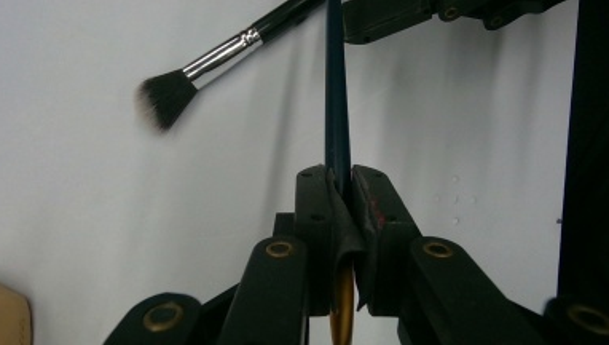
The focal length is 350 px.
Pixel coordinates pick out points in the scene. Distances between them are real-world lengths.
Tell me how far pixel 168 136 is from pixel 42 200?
0.268ft

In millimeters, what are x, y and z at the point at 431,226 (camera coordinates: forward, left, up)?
(184, -68, -29)

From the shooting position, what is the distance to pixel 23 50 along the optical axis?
0.694 ft

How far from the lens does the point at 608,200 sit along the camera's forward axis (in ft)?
0.80

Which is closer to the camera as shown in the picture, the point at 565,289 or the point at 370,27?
the point at 370,27

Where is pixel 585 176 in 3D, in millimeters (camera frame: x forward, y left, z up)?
(250, -205, -3)

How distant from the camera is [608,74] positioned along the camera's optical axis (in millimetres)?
234

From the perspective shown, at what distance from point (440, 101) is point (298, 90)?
0.262ft

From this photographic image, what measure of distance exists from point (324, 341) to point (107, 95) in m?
0.19

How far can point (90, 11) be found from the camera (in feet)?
0.70

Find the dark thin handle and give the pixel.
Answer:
(337, 91)

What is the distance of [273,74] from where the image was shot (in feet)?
0.66

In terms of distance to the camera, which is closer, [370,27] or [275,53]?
[370,27]

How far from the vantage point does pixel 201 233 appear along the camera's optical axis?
0.19m

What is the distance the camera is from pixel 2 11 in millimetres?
216

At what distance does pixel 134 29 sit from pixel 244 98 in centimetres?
8.1

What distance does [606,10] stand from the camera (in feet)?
0.70

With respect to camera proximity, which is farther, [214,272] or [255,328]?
[214,272]
